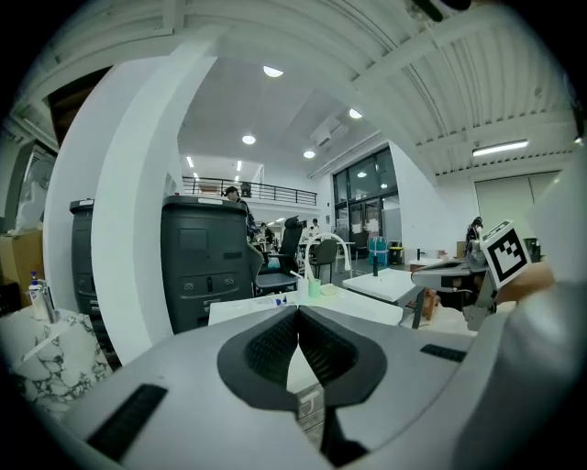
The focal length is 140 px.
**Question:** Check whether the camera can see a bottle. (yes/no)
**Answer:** Yes.

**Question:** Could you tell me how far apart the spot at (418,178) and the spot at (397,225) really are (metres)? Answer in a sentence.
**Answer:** Between the spot at (418,178) and the spot at (397,225), the distance is 1.73 m.

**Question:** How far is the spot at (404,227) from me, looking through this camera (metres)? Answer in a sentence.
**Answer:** The spot at (404,227) lies at roughly 3.83 m from the camera.

